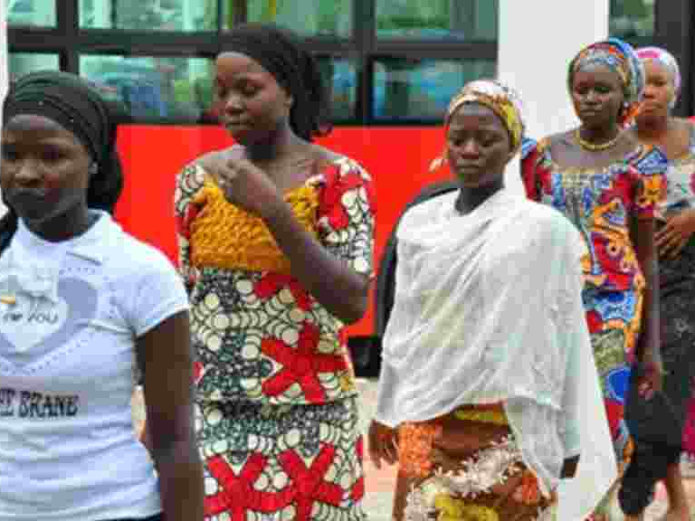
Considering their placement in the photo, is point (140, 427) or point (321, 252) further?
point (140, 427)

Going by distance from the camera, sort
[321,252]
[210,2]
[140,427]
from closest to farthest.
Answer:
[321,252], [140,427], [210,2]

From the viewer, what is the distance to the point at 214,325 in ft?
14.3

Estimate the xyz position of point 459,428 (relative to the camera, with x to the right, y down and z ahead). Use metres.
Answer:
(0.30, 0.45, 4.69)

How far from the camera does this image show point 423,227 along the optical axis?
4.75m

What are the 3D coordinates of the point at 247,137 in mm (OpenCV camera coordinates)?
(-253, -312, 4415)

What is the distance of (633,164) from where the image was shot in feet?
19.6

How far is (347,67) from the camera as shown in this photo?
1019 cm

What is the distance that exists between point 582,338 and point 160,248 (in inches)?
213

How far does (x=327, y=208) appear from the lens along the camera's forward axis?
4.37 meters

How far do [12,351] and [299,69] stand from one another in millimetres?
1580

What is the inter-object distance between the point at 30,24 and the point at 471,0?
101 inches

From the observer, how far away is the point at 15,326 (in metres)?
3.12

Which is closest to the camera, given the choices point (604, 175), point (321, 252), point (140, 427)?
point (321, 252)

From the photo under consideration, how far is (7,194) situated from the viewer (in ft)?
10.5

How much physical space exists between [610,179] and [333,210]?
68.4 inches

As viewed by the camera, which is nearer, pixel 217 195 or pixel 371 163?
pixel 217 195

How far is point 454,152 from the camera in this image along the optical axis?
4.75 m

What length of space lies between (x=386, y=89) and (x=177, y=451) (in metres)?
7.19

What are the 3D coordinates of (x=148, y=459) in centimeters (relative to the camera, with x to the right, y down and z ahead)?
(-36, 36, 319)

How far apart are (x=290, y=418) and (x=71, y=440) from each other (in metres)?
1.32

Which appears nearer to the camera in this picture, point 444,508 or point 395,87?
point 444,508

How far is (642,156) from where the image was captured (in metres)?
6.03
